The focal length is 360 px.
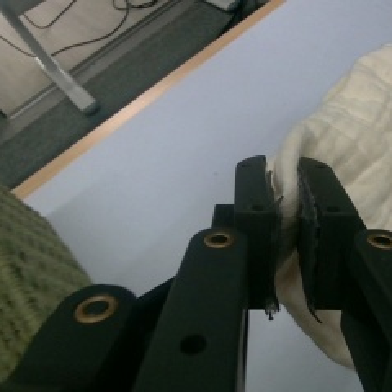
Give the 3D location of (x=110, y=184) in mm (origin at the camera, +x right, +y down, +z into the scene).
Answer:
(-79, -12, 356)

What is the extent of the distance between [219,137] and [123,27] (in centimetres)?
159.2

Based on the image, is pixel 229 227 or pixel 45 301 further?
pixel 45 301

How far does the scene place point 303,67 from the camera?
1.177ft

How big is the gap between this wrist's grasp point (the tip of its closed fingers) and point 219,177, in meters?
0.215

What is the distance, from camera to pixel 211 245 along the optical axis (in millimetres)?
75

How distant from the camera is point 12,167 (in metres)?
1.416

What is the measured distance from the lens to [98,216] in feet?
1.114

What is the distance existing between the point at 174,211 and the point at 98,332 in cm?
26.0

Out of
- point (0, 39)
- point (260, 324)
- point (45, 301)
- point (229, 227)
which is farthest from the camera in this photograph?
point (0, 39)

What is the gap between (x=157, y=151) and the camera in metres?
0.359

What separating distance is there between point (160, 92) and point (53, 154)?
1096 millimetres

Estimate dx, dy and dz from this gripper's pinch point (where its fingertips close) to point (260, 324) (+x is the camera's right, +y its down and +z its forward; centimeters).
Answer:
(1.7, 8.9, 13.9)

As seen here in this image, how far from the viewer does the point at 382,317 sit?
57 millimetres

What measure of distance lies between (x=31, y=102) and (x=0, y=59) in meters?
0.427

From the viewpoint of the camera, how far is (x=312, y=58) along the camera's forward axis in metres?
0.362

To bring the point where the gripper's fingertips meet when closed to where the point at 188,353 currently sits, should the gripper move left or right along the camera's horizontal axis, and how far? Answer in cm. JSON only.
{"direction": "left", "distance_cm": 3.0}

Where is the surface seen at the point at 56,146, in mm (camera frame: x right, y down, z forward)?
(-506, -185, 1417)

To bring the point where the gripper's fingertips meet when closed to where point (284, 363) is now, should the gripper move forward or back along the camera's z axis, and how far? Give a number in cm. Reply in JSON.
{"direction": "forward", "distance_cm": 12.1}

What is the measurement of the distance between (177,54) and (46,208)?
4.264 feet

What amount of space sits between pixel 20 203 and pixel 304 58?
0.988 ft

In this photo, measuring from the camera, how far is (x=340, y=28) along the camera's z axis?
37.2 centimetres

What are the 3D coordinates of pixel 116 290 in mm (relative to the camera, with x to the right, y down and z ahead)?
(-14, 17, 68)

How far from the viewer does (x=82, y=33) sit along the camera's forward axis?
5.750 ft

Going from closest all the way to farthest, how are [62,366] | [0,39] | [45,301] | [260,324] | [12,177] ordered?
[62,366] < [45,301] < [260,324] < [12,177] < [0,39]

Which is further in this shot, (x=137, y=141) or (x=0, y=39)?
(x=0, y=39)

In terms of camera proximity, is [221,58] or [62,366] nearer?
[62,366]
